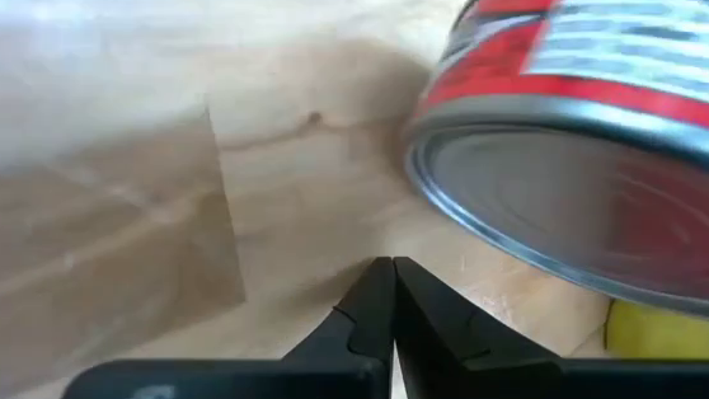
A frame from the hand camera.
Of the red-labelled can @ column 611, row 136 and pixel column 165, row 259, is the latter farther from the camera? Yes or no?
Yes.
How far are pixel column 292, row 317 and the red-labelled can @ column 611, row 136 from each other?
Roughly 7.5 centimeters.
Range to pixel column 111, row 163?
Roughly 7.1 centimeters.
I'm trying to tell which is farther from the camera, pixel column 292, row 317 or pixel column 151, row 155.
Pixel column 292, row 317.
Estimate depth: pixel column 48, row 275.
Roughly 6.7 centimeters.
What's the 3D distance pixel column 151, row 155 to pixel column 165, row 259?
Roughly 2.0 centimeters.
